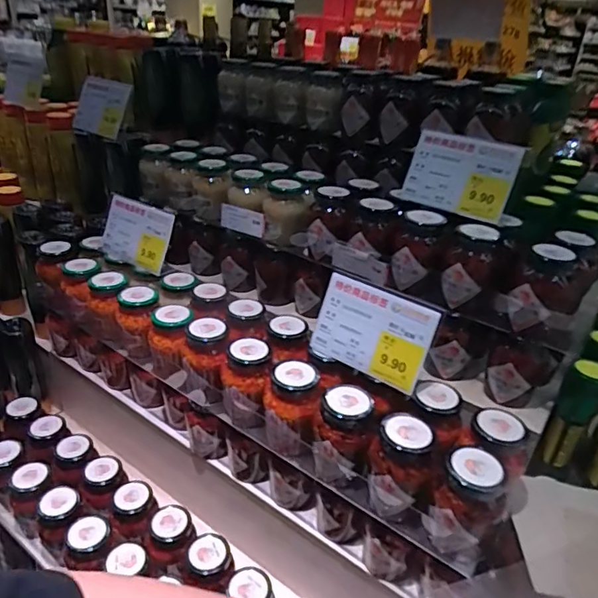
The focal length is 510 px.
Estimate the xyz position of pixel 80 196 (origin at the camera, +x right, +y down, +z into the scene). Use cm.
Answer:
(-53.4, -25.0, 124.1)

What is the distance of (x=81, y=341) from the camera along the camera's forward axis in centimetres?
91.0

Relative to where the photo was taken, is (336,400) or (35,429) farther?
(35,429)

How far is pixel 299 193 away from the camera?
32.35 inches

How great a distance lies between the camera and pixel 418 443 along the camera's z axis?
521mm

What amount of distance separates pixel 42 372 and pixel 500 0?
1193mm

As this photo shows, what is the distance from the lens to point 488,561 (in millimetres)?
521

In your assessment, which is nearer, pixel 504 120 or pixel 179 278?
pixel 504 120

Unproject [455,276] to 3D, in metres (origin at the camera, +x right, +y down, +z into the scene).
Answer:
(0.202, -0.029, 0.654)

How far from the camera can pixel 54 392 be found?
1.024 m

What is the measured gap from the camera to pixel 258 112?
0.968m

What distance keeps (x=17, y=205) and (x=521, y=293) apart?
3.461 ft

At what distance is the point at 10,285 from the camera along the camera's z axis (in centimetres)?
116.1

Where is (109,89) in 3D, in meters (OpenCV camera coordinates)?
(-0.385, -0.424, 1.030)

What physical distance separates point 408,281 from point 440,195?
0.130 meters

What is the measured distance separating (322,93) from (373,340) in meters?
0.494

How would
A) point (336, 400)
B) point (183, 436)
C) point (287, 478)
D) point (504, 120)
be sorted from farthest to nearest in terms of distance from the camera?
point (183, 436) > point (504, 120) > point (287, 478) > point (336, 400)

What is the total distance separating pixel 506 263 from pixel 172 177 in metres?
0.601

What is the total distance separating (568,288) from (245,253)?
1.632ft

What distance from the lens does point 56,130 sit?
1.119 meters

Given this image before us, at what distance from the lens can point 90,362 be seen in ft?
3.063

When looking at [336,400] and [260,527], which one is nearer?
[336,400]

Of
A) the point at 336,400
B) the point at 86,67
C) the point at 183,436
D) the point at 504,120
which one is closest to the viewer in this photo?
the point at 336,400
